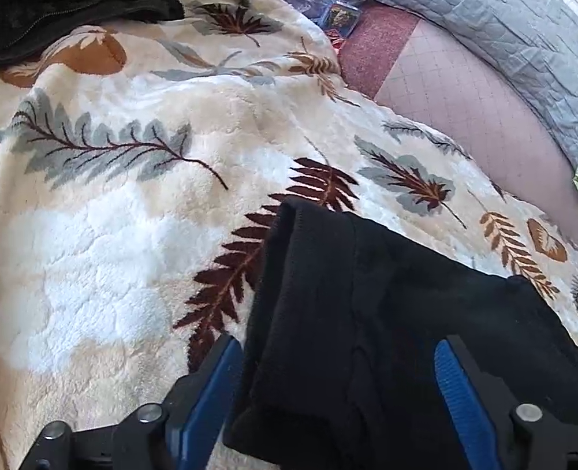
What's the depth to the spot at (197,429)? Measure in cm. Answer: 7.3 centimeters
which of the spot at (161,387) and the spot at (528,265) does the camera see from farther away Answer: The spot at (528,265)
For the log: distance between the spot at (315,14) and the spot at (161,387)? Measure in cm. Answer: 61.5 centimeters
